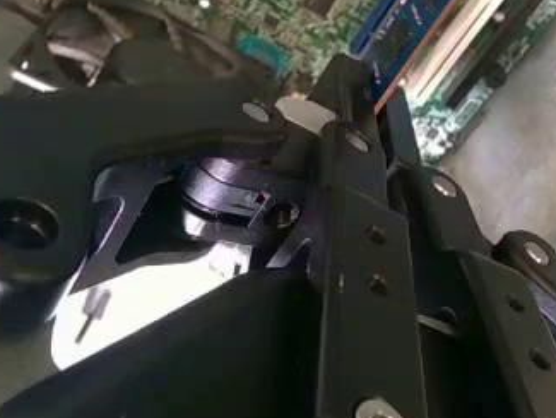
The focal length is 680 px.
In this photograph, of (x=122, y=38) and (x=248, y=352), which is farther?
(x=122, y=38)

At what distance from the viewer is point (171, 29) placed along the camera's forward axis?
29.0cm

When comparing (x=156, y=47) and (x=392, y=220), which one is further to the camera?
(x=156, y=47)

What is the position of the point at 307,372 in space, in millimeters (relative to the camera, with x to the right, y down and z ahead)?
(3, 17, 72)

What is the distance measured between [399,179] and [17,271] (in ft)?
0.248

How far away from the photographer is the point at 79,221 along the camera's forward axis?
0.076 meters

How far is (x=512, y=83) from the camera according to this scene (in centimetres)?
35.9

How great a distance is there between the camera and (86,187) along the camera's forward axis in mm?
80

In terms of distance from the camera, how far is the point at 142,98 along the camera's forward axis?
0.099 m

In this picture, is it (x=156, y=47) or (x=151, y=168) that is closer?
(x=151, y=168)

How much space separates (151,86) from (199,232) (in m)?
0.024

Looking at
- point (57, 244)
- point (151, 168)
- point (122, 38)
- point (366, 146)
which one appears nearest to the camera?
point (57, 244)

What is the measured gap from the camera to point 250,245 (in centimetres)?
11.3

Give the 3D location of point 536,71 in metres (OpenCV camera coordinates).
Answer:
(0.136, -0.072, 0.341)

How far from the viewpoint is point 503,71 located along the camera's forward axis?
1.172 feet

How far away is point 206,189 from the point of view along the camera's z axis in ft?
0.347

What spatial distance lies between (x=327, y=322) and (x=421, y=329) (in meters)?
0.022

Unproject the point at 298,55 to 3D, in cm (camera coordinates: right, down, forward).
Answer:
(1.1, -8.3, 35.9)

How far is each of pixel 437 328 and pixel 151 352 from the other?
40mm

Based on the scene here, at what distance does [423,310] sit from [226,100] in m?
0.045

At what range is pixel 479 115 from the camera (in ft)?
1.233

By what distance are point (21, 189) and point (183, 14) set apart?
11.32 inches

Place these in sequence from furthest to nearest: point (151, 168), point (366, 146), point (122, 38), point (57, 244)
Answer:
point (122, 38), point (366, 146), point (151, 168), point (57, 244)
